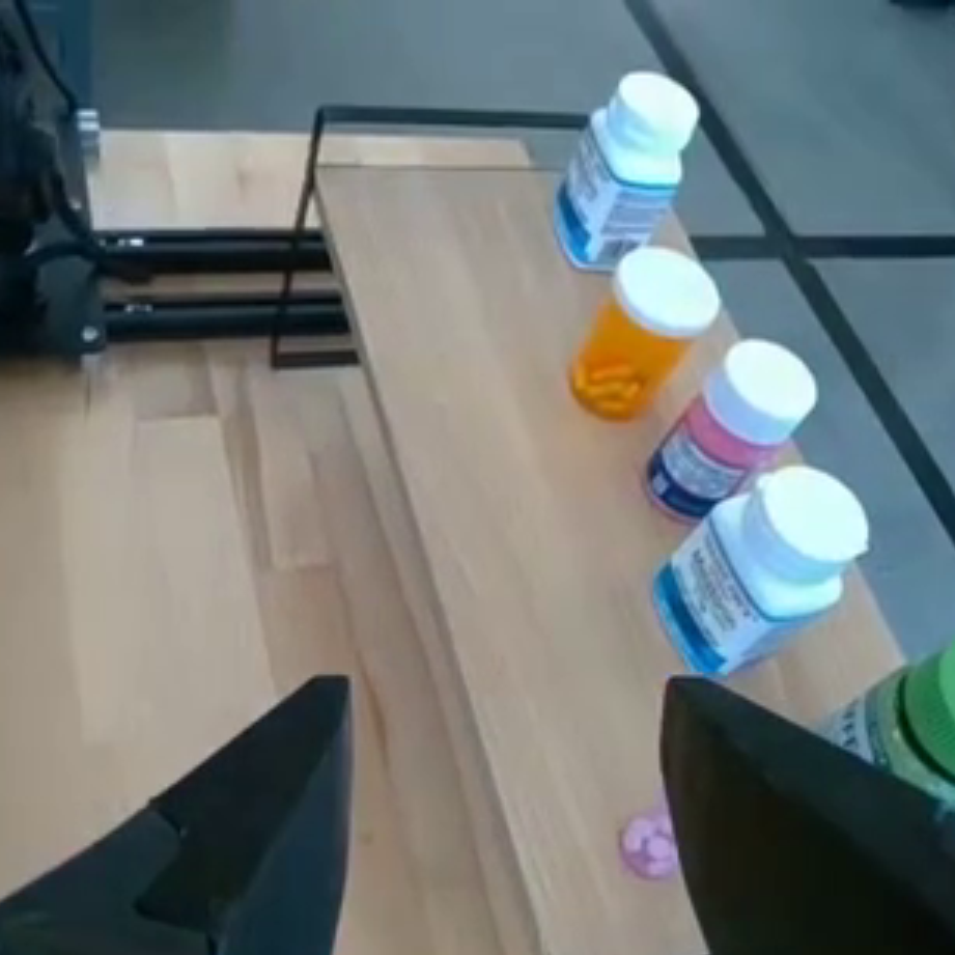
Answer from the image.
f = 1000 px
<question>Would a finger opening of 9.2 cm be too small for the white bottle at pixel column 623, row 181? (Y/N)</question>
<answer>N</answer>
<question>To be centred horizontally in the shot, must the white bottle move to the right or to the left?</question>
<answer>left</answer>
